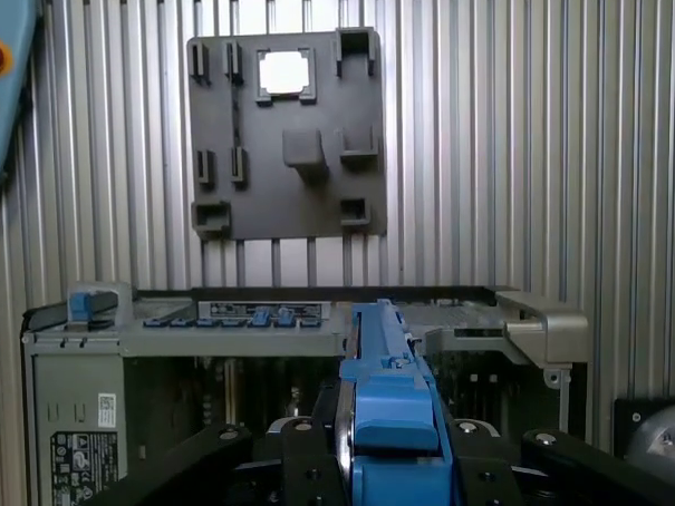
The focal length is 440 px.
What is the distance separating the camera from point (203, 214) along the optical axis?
0.450 metres

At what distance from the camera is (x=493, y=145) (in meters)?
0.475

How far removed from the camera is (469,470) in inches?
3.23

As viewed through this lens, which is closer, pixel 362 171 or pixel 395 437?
pixel 395 437

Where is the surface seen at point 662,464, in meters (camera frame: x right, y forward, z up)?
(0.341, 0.445, -0.222)

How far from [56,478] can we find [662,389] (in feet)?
1.978

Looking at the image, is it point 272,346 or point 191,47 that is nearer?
point 272,346

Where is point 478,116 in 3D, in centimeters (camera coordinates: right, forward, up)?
(15.3, 47.5, 14.9)

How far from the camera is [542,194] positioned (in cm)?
47.6

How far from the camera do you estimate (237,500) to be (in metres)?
0.094

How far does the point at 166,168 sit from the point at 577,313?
16.63 inches

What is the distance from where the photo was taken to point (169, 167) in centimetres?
48.2

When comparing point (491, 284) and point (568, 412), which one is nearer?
point (568, 412)

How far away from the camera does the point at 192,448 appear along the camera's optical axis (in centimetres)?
9.1

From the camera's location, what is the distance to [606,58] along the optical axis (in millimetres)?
472

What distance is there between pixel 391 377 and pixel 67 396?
1.007 ft

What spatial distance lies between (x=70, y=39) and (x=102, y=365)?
0.372 m

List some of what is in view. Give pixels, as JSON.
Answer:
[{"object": "disk", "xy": [389, 369]}]
